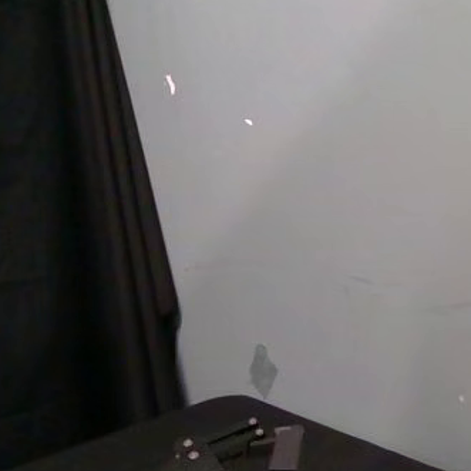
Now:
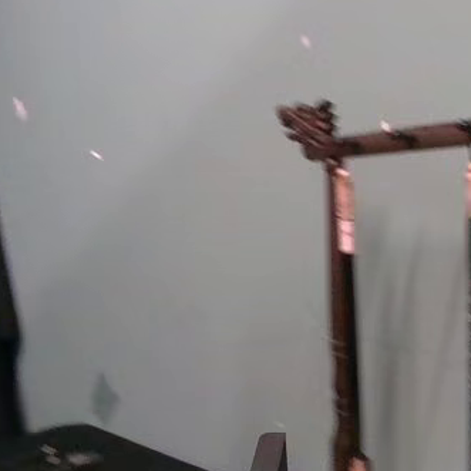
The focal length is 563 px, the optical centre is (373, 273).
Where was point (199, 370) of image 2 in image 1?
[362, 340]
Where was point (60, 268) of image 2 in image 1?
[213, 242]
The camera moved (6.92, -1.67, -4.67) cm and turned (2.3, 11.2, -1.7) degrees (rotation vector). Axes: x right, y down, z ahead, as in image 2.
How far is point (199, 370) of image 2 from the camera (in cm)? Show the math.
In image 1: (362, 340)
Lens distortion: small
Corrected for the turn = (362, 340) rotated by (-2.3, -11.2, 1.7) degrees = (247, 363)
Parallax in x = 247 - 199 = 48 px
Pixels from centre = 247 - 373 = -126 px
Depth = (focal length · move right - pixels from centre · move ahead) / parallax = (563 · 6.92 - (-126) · (-4.67)) / 48 = (3895.96 - 588.42) / 48 = 3307.54 / 48 = 68.9 cm
